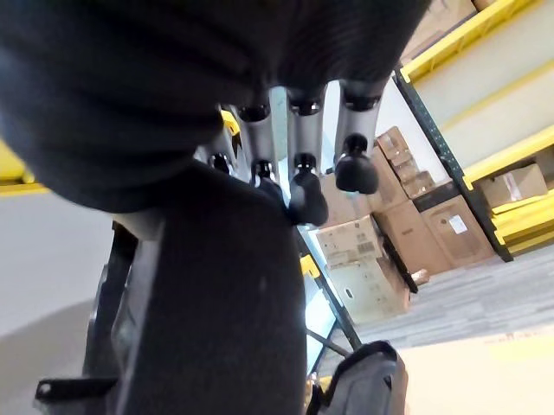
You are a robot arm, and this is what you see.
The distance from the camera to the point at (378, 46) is 6.7 cm.
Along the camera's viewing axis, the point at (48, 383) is 9.7 cm out.
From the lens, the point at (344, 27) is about 6.0 cm away.
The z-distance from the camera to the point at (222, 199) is 8.7 cm.
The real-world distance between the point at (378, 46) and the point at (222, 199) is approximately 5.8 cm.
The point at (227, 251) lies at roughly 8.6 cm from the camera.
